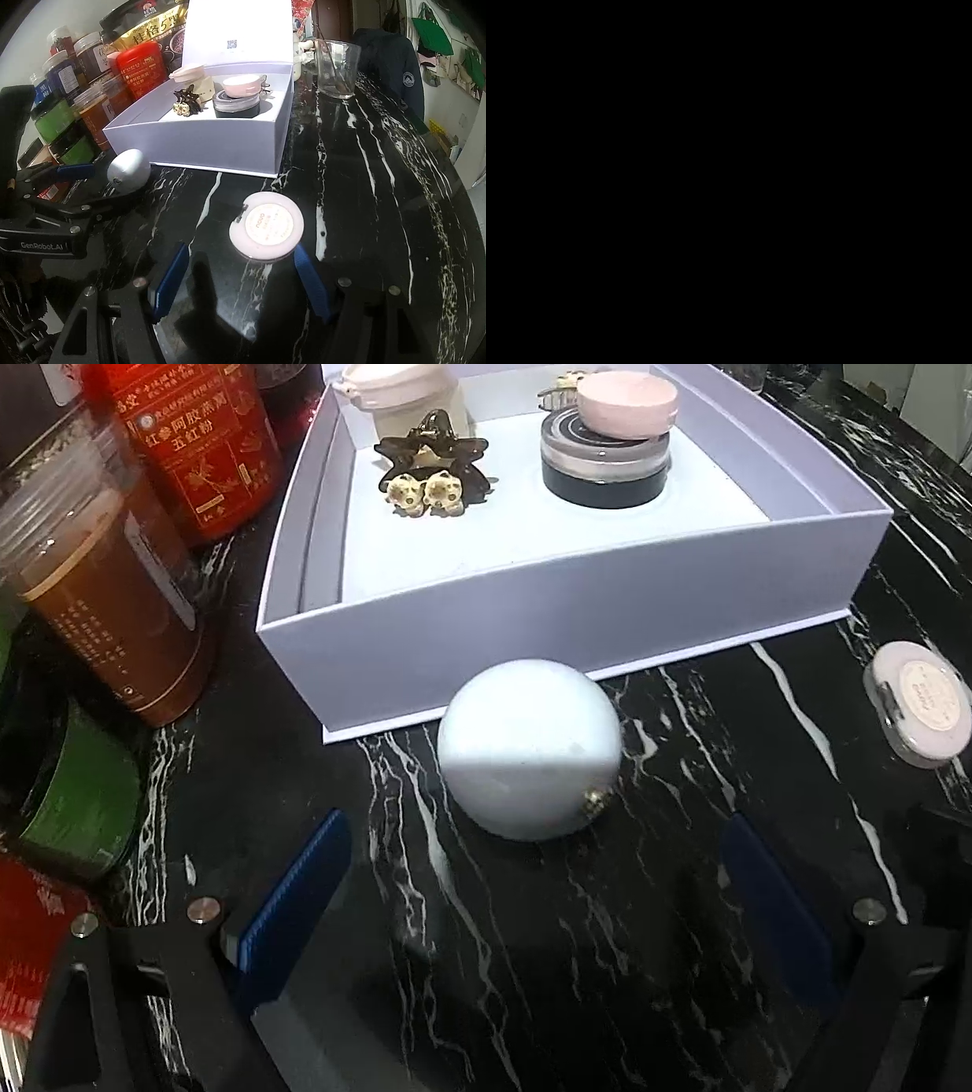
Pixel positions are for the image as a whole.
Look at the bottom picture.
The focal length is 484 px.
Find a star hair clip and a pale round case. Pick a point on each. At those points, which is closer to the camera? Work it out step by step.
Star hair clip: pixel (433, 469), depth: about 21.9 cm
Pale round case: pixel (529, 760), depth: about 11.7 cm
Comparison: 11.7 < 21.9
Answer: pale round case
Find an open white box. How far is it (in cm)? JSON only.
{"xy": [555, 614], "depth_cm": 14.2}
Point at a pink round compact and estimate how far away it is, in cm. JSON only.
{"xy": [923, 708], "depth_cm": 14.4}
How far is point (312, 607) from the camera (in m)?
0.161
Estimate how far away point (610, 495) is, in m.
0.223
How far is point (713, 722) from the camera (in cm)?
16.0
